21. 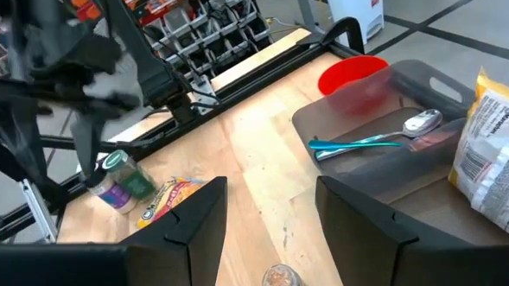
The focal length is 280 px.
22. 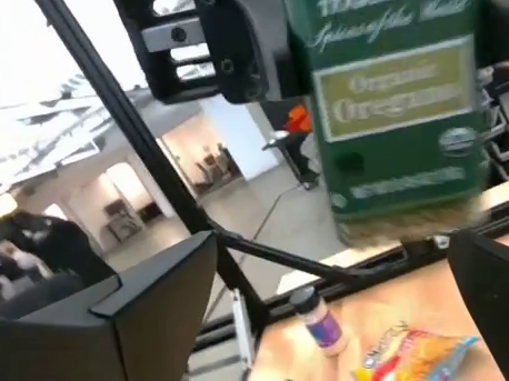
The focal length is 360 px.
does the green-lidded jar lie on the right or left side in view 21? left
